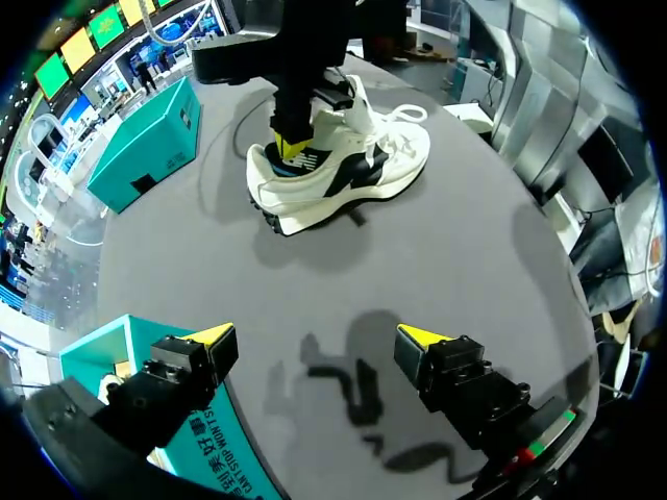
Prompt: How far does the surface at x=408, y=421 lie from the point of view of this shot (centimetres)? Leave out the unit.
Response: 18.5

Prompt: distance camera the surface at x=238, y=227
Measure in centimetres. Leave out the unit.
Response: 32.4

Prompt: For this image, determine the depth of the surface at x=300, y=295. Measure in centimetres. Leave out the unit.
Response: 26.9

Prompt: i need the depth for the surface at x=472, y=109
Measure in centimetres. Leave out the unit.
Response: 74.0

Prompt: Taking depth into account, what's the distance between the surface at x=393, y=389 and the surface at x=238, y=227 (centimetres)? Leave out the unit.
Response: 31.1

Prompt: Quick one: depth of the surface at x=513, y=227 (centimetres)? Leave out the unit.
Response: 26.3

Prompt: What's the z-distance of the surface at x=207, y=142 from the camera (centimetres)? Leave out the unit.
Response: 45.0

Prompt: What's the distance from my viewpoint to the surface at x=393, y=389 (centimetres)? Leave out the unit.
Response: 20.7

